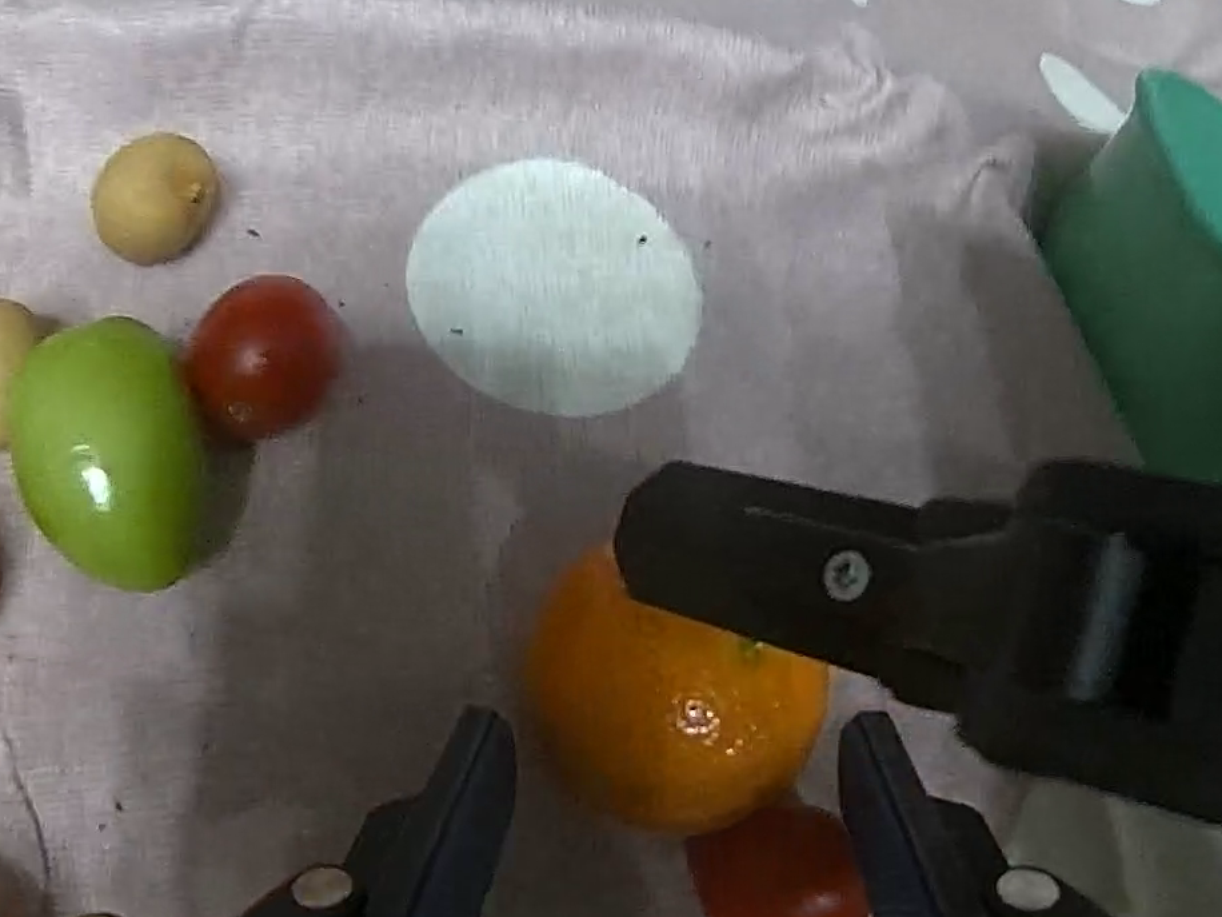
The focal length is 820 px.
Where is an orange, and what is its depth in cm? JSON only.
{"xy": [669, 722], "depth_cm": 10.7}
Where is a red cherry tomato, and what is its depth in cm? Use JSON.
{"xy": [260, 361], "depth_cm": 11.6}
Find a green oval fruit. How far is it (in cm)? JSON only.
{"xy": [98, 415], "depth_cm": 9.4}
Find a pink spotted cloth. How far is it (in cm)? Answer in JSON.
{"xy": [661, 78], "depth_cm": 18.1}
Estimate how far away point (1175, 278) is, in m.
0.16
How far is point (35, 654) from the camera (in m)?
0.10
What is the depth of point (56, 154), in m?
0.12
